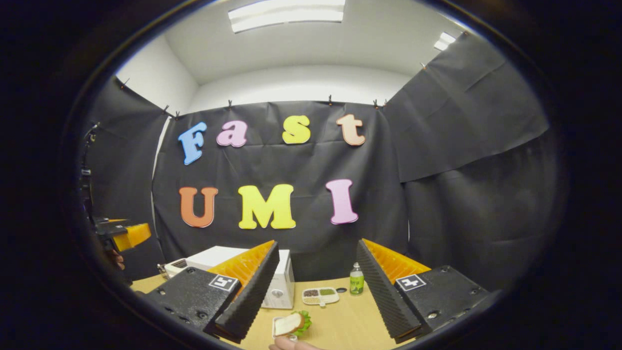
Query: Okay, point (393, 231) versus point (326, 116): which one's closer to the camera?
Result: point (393, 231)
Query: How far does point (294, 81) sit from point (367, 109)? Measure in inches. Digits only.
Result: 40.0
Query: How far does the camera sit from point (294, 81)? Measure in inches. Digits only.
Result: 60.7
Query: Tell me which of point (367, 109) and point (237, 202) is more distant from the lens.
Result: point (367, 109)
